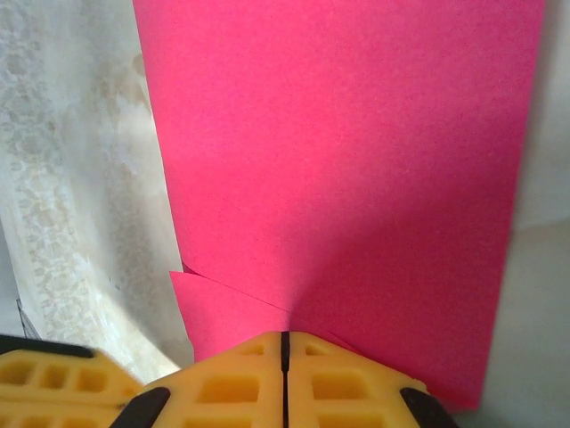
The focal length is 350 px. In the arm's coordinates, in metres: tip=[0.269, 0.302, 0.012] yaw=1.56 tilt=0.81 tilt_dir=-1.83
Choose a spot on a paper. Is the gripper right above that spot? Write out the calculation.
Paper: at (341, 137)
Spot straight below the gripper: (291, 347)
Gap right in the picture ≈ 0.014 m
Gap up in the picture ≈ 0.055 m
Picture right, in the arm's axes = (cos(yaw), sin(yaw)) = (cos(1.56), sin(1.56)) = (0.011, 1.000)
Picture up, in the arm's axes = (-sin(yaw), cos(yaw)) = (-1.000, 0.011)
Move = gap right × picture right + gap up × picture up = 0.014 × (0.011, 1.000) + 0.055 × (-1.000, 0.011) = (-0.055, 0.015) m
New position = tip + move = (0.269, 0.302) + (-0.055, 0.015) = (0.214, 0.317) m
Distance to move = √((-0.055)² + 0.015²) = 0.057 m
Lined up (within 0.02 m)? 0.057 ≥ 0.02, so no
